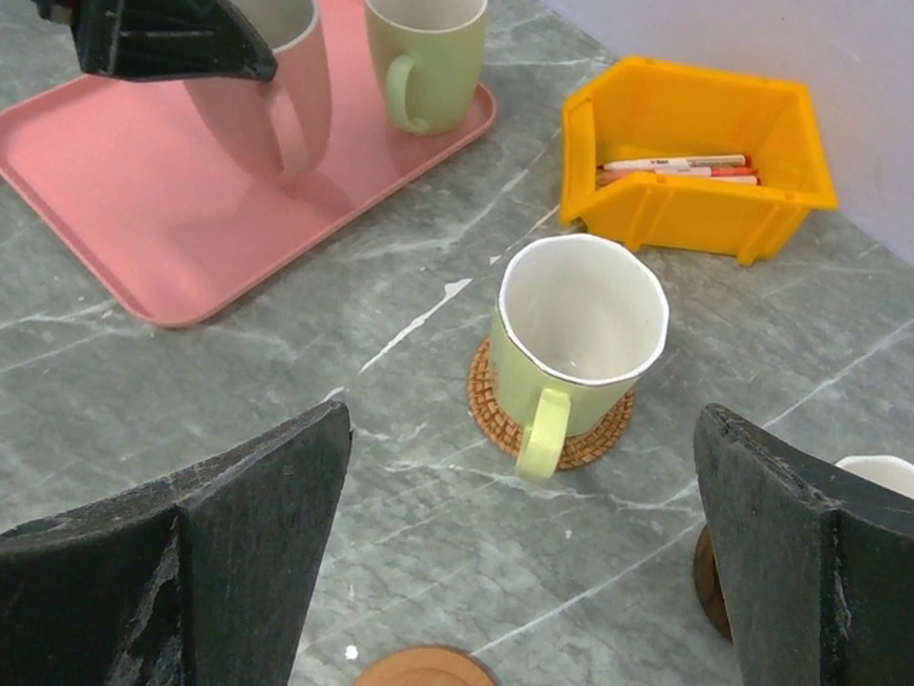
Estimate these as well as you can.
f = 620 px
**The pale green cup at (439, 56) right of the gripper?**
No

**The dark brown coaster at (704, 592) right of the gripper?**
Yes

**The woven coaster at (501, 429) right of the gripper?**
No

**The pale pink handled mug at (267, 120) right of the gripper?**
No

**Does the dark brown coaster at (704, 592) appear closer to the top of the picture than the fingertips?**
No

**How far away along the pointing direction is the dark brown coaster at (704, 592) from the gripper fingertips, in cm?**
3.6 cm

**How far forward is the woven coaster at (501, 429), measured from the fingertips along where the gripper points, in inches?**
4.8 in

